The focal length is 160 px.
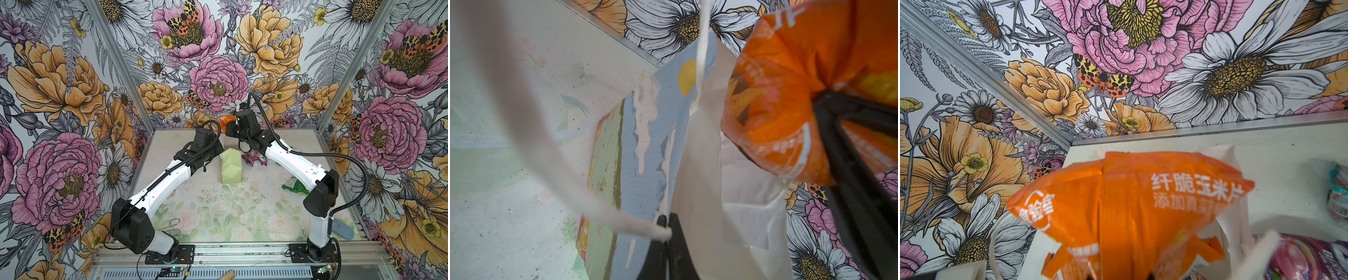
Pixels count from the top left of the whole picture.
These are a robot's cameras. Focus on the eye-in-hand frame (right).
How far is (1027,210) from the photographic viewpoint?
73 millimetres

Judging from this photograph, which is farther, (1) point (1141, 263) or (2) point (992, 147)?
(2) point (992, 147)

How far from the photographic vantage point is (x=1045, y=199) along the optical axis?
7.2 cm

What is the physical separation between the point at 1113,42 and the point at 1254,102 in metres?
0.345

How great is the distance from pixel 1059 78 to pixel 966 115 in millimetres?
289

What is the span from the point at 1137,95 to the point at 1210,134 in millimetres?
221

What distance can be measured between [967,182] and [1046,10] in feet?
1.553

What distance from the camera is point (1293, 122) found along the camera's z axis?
13.83 inches

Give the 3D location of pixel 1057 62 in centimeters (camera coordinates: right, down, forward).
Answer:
(-16.0, -20.7, 40.3)

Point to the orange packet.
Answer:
[1118,205]

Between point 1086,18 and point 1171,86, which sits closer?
point 1086,18

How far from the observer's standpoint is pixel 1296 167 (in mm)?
307

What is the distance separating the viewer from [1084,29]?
0.319 meters

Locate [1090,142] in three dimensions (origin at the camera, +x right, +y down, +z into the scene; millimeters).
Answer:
(-119, -22, 657)

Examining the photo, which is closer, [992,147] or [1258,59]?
[1258,59]

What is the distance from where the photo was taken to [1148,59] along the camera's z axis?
0.338 meters

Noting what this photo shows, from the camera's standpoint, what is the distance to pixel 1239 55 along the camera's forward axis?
0.291 m

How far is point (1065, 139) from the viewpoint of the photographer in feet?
2.359
